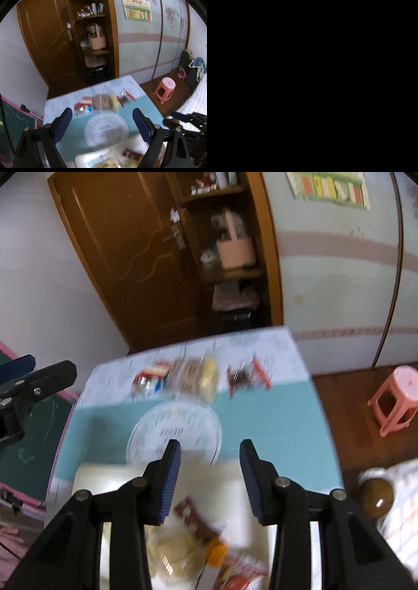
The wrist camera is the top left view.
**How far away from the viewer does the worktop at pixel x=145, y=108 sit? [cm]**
39.0 cm

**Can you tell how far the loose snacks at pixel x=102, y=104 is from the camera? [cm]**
39.8 cm

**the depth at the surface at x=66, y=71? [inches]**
57.5 in

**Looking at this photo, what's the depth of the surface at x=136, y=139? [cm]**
28.4 cm

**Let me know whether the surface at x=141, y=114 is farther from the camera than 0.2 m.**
no

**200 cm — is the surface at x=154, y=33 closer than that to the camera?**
yes

